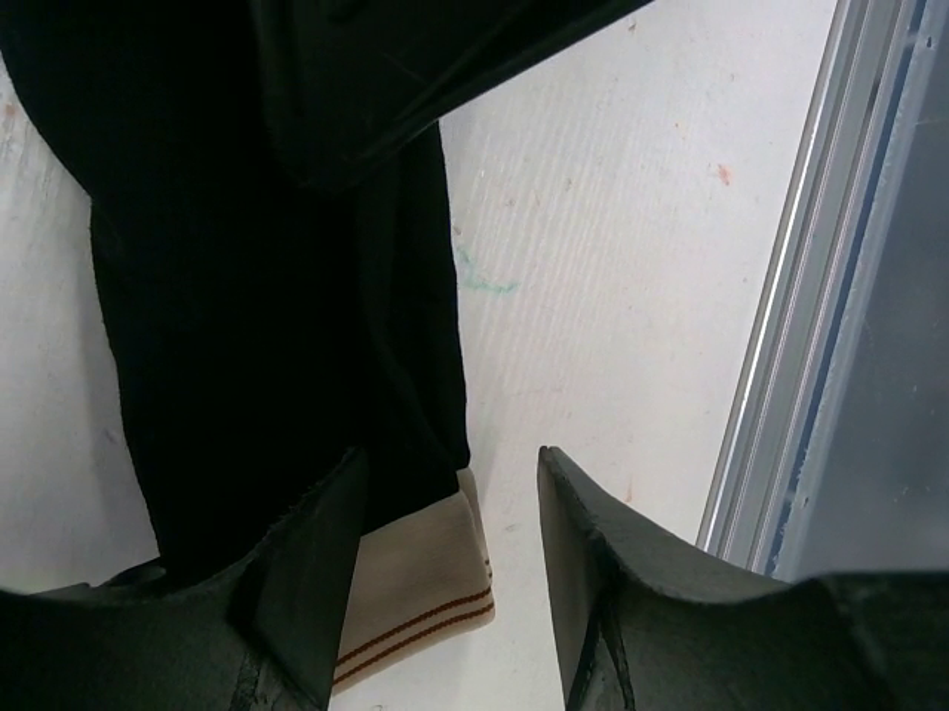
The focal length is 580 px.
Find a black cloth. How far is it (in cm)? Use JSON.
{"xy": [282, 314], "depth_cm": 12.8}
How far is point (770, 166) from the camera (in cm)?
24.5
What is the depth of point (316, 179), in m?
0.102
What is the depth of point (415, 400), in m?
0.148
